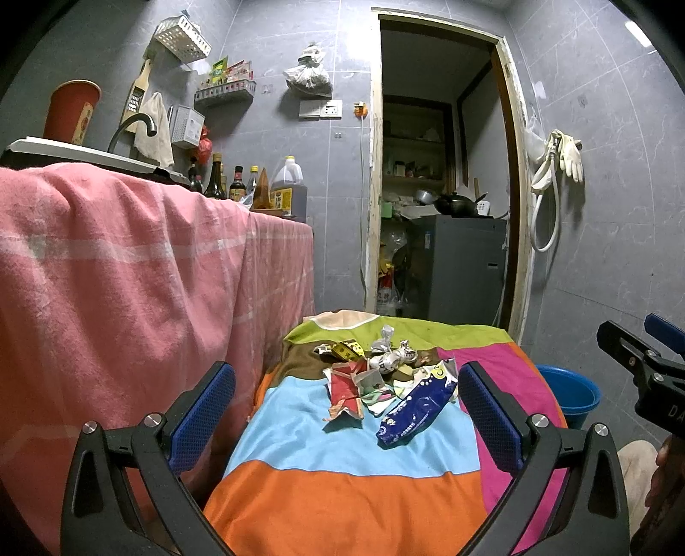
Measured from the camera, the spot at (404, 156) is 208.6 centimeters away.
The spot at (442, 133) has a depth from the camera of 200.2 centimeters.
The camera sees the spot at (525, 177) at a depth of 90.5 centimeters.
In terms of distance to the camera, between the spot at (300, 296) and the spot at (495, 131) the larger belongs to the spot at (495, 131).
The vector from the spot at (495, 131) to the spot at (404, 156) has a length of 90.6 centimeters.
From where the picture was taken, the spot at (534, 146) is about 78.5 centimeters away.
Looking through the camera, the spot at (191, 141) is about 75.1 centimeters away.
